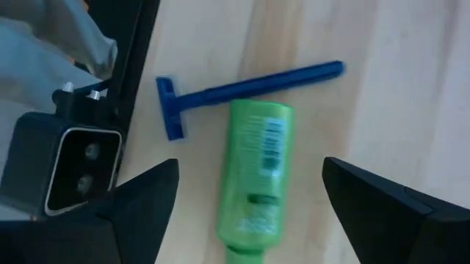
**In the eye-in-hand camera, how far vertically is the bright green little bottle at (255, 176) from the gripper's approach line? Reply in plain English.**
Approximately 0.8 cm down.

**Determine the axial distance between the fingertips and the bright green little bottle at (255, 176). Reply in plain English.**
The bright green little bottle at (255, 176): 1.0 cm.

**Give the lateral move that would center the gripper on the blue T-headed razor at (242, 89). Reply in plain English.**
Around 0.5 cm left.

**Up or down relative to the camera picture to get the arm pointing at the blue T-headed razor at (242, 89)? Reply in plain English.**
Up from the camera's view.

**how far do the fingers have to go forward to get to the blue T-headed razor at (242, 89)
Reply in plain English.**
It's 4.5 cm.

